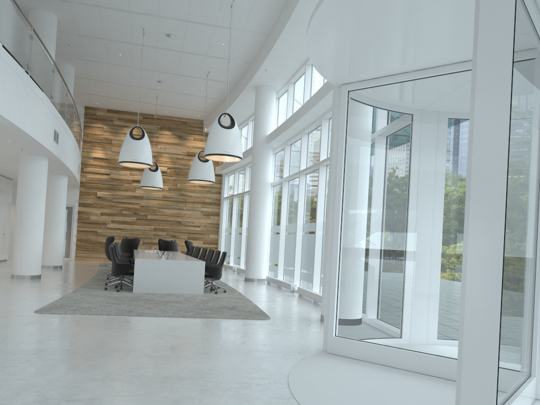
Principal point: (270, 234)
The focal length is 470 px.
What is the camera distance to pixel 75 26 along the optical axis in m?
12.5

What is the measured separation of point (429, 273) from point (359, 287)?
31.7 inches

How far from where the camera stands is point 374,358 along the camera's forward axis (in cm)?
503

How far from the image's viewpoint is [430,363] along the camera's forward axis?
4663 millimetres

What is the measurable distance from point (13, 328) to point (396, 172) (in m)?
4.95

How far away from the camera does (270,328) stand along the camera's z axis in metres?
6.79

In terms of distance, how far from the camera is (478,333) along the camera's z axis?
2433 millimetres

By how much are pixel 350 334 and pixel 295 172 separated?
28.4 feet

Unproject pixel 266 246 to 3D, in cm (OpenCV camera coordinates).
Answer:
(-11, 35, 1473)

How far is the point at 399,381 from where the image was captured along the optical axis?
440 cm

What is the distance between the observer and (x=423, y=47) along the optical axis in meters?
4.33

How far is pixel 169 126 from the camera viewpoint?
21.2 m

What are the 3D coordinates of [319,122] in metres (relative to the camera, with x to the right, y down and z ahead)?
(1.20, -2.72, 11.27)

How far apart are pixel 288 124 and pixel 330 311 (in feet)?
26.4

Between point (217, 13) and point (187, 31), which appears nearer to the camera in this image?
point (217, 13)

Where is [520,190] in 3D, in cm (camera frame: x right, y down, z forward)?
(127, -23, 237)

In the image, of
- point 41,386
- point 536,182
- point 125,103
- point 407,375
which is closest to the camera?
point 536,182

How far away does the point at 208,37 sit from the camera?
12.7 metres

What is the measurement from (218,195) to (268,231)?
269 inches

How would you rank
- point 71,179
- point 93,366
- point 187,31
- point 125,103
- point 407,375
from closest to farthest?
point 93,366 → point 407,375 → point 187,31 → point 71,179 → point 125,103

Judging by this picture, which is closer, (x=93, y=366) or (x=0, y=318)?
(x=93, y=366)

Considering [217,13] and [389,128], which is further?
[217,13]

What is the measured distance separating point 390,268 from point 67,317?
4.61m
